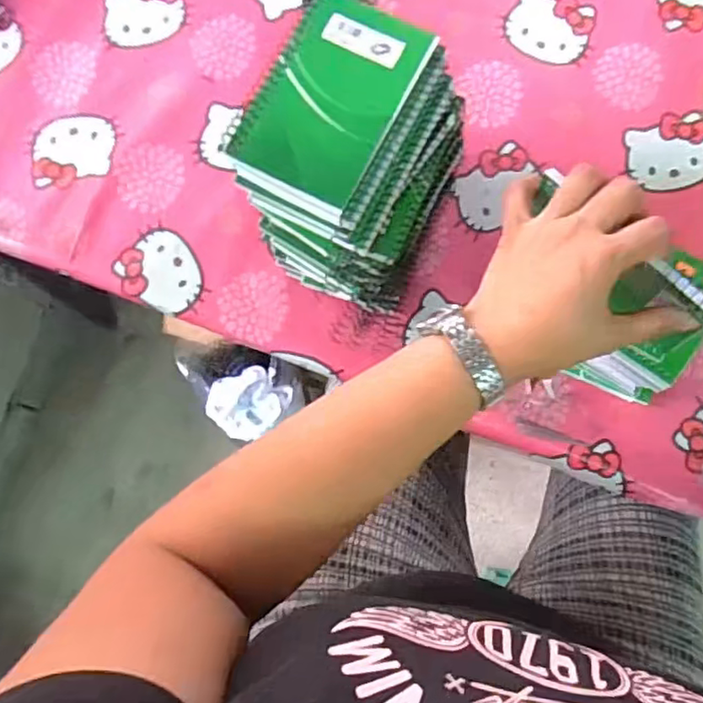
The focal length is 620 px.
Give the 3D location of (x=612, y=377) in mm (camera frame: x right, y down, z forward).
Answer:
(217, 23, 499)

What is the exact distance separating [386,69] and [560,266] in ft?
0.578

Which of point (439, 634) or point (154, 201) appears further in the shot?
point (154, 201)

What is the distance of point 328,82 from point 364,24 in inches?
1.82

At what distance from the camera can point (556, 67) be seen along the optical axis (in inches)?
23.86

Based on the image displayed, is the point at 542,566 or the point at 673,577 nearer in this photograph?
the point at 673,577

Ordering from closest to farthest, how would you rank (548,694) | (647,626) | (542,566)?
(548,694), (647,626), (542,566)

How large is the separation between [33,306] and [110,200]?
0.717 m

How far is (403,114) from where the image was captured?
410 millimetres

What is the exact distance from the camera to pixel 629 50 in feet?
1.965

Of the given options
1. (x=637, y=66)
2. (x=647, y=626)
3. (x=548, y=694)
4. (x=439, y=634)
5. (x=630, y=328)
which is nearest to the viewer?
(x=548, y=694)

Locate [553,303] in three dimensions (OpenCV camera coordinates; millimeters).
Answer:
(111, -25, 337)

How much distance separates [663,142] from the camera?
22.55 inches

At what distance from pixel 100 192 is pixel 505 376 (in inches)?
17.42

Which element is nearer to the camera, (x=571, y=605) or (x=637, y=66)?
(x=571, y=605)

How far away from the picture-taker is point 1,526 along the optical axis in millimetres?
1224

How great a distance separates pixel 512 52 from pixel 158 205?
35.8 cm

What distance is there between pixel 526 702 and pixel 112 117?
61.5cm

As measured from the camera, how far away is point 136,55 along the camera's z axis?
25.78 inches

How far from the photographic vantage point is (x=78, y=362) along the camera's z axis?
1.318 meters

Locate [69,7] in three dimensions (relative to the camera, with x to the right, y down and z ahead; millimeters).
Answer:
(-266, -323, 668)

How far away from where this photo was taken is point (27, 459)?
1.267 m

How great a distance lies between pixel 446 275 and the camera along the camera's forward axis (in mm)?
560
